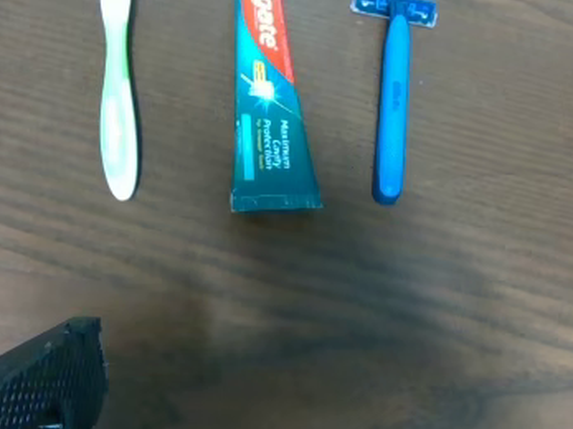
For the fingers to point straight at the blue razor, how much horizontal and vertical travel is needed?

Move the gripper 0.028m to the right and 0.019m up.

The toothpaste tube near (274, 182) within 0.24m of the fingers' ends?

Yes.

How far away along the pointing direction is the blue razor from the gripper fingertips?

About 0.200m, forward only.

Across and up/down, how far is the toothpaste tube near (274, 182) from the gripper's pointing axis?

In the tool frame, pointing the fingers straight at the toothpaste tube near (274, 182) calls for a shift of 0.028m to the left and 0.026m down.

